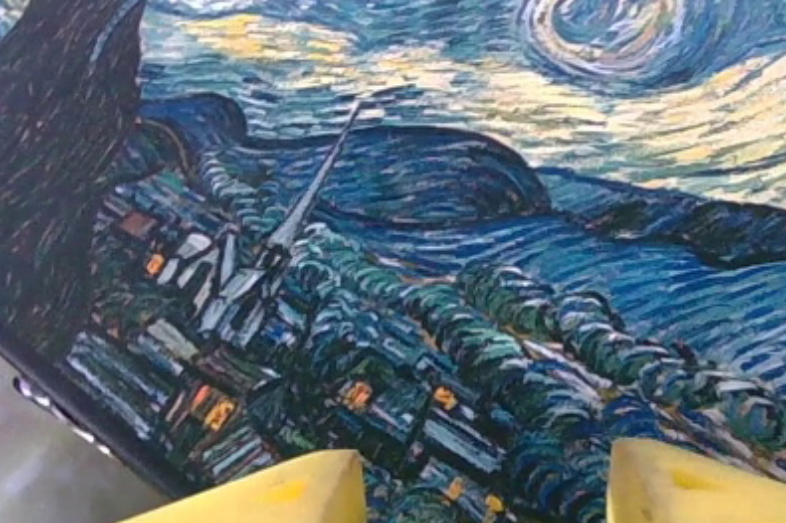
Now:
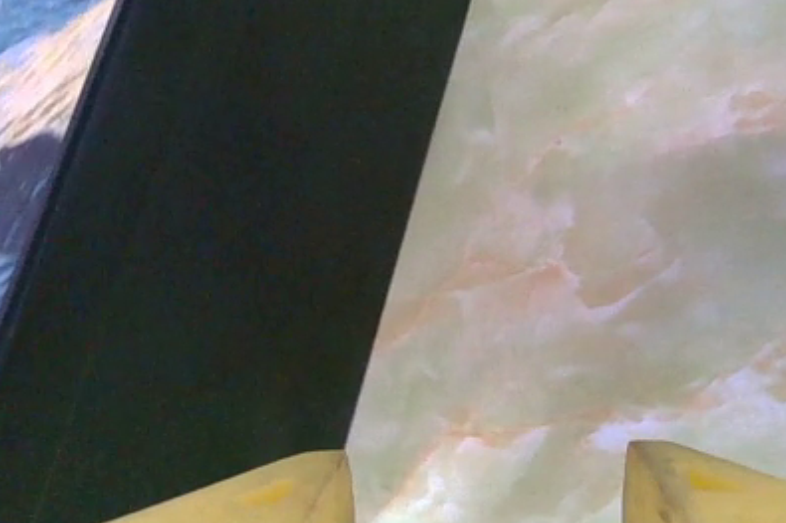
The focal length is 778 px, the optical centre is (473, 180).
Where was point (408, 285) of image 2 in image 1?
hidden
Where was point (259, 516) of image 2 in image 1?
on the gripper
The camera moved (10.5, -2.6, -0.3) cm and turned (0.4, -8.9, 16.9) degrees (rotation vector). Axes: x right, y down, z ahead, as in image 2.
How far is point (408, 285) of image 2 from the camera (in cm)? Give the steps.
Same point in image 1: hidden, so can't triangulate
Estimated depth ≈ 18.4 cm
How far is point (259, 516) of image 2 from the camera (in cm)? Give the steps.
Same point in image 1: it moves with the camera, so can't triangulate
Estimated depth ≈ 7.4 cm
